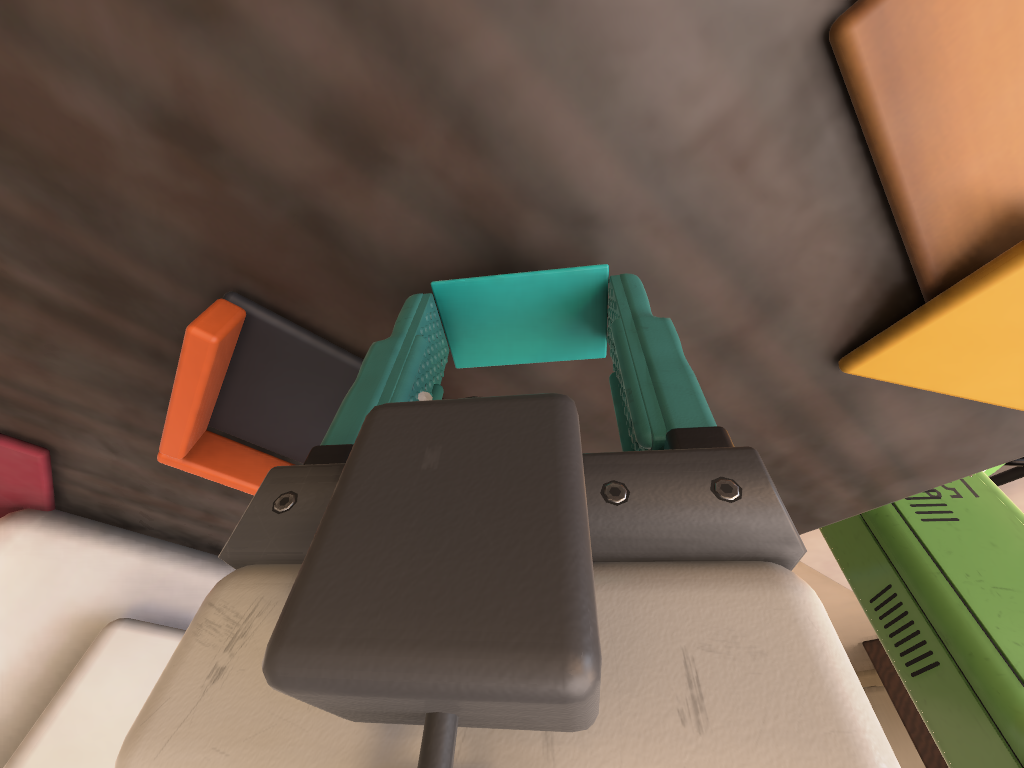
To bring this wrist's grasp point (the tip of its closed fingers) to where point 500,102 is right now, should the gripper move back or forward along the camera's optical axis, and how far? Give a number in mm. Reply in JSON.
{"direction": "back", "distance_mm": 20}

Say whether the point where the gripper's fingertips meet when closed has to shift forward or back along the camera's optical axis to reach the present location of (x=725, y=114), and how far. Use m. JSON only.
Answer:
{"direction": "back", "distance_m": 0.021}

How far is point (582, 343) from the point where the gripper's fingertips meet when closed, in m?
0.027

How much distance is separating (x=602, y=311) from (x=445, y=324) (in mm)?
62

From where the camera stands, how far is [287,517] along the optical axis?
7.3 cm

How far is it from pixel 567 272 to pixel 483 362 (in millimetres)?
53

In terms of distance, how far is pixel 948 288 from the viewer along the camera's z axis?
0.163 meters

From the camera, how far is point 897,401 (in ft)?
0.715

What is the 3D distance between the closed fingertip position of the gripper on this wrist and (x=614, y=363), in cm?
4.0

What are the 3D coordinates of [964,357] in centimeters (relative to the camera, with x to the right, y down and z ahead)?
(20.1, -1.2, 17.8)

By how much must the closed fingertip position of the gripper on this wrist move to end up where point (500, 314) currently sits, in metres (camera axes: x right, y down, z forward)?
(-0.009, 0.000, -0.001)

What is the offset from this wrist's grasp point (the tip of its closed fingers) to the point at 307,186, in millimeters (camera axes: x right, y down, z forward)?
(-85, -51, 1)

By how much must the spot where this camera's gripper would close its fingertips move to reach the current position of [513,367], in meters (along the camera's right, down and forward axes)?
(-0.003, 0.018, 0.059)

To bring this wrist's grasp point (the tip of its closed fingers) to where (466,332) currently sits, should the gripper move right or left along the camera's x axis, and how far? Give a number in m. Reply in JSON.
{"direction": "left", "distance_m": 0.023}

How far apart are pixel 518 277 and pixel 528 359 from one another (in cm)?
3.8

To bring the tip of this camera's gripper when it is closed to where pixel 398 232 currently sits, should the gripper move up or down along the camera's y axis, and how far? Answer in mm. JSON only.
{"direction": "up", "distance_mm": 37}

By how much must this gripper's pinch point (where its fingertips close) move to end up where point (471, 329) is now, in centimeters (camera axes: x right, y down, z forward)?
(-2.0, 0.5, 0.5)

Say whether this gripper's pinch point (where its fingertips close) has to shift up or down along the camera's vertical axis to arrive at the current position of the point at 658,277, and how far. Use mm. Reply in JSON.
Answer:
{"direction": "up", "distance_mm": 20}

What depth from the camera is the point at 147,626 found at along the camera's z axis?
0.944 feet

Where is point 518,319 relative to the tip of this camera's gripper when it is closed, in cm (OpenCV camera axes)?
(-0.2, 0.1, 0.0)
